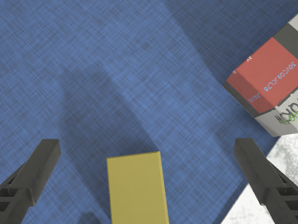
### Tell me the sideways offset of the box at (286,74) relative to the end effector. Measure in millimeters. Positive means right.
95

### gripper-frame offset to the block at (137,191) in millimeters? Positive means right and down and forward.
[-6, 49, 21]

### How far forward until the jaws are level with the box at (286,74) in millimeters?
54

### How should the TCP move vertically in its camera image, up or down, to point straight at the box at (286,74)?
up

